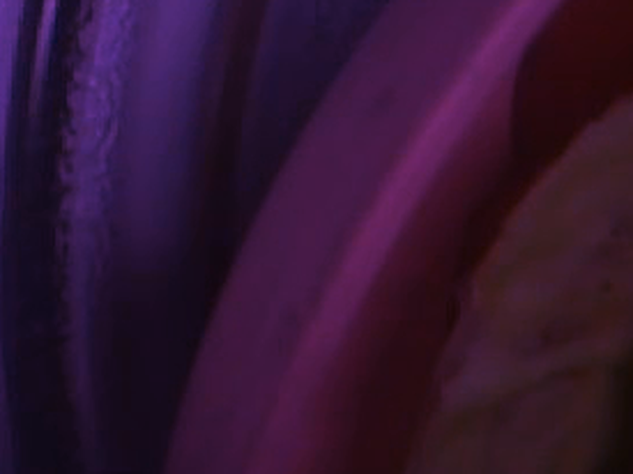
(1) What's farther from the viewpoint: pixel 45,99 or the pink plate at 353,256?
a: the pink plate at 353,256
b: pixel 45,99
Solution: b
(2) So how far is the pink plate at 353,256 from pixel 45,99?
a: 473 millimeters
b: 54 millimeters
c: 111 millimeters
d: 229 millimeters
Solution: b
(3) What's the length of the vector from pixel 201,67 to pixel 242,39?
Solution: 7 millimeters.
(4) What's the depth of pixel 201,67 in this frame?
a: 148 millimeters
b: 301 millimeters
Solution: a
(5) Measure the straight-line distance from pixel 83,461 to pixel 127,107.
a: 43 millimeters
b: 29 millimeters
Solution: a
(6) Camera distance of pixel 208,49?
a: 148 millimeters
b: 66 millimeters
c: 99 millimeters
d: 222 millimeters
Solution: a
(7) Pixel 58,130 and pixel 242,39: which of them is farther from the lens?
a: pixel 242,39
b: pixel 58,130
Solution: a
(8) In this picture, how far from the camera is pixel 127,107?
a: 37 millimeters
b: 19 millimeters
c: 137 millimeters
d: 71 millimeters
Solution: c
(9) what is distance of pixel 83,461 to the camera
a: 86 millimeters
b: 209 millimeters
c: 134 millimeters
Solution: c
